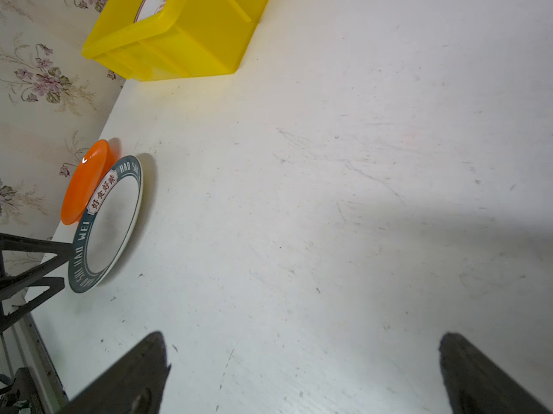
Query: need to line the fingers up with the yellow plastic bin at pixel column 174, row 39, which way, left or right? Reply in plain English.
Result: The side of the gripper that the yellow plastic bin at pixel column 174, row 39 is on is the left.
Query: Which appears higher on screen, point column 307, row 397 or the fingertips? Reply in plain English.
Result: The fingertips are higher in the photo.
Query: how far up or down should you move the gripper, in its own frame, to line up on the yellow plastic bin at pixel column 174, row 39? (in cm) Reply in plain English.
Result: In the gripper's own frame, the vertical correction needed to align with the yellow plastic bin at pixel column 174, row 39 is 7.8 cm up.
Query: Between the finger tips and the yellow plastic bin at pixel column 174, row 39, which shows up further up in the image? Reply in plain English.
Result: In the image, the yellow plastic bin at pixel column 174, row 39 appears further up.
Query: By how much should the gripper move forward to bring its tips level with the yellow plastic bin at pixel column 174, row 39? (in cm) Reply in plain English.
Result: The gripper's remaining advance to be level with the yellow plastic bin at pixel column 174, row 39 is 28.9 cm.
